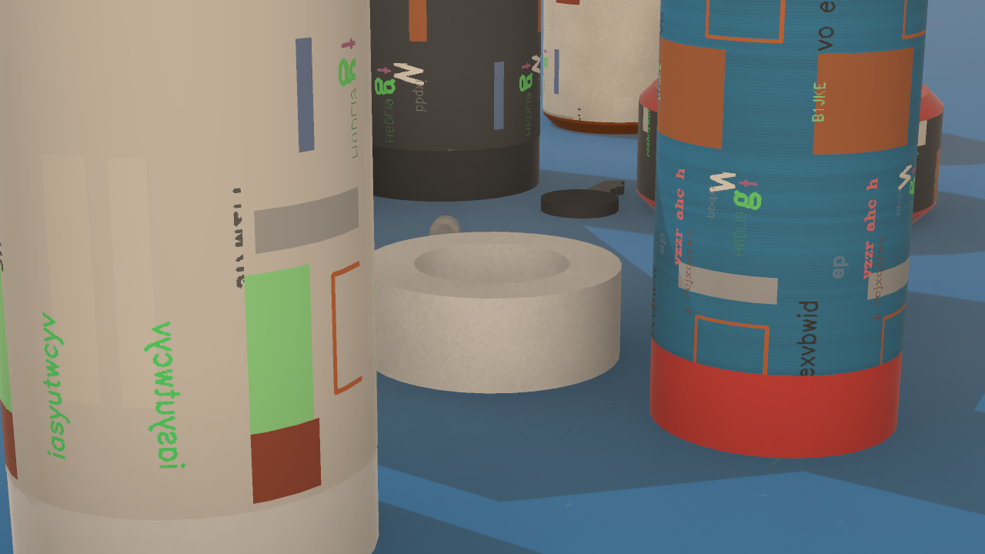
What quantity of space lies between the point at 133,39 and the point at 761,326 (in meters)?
0.12

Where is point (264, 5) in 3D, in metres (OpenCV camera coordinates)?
(-0.029, -0.034, 0.205)

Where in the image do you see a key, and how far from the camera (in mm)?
(584, 201), 459 mm

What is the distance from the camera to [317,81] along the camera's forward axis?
0.699 ft

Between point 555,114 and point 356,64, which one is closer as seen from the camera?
point 356,64

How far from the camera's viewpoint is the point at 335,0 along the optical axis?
0.21m

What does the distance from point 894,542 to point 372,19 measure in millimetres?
265

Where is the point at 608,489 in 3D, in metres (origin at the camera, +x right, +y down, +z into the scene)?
(0.019, 0.035, 0.267)

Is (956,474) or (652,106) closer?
(956,474)

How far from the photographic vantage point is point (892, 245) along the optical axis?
27.7cm

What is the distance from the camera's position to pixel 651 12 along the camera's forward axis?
56.6 centimetres

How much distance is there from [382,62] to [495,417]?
192 millimetres

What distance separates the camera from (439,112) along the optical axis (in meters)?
0.47

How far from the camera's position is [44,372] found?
21.8 centimetres

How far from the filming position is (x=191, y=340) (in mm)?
212

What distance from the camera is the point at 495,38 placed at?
0.47 meters

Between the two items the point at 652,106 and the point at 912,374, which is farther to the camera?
the point at 652,106

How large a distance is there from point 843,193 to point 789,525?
56mm
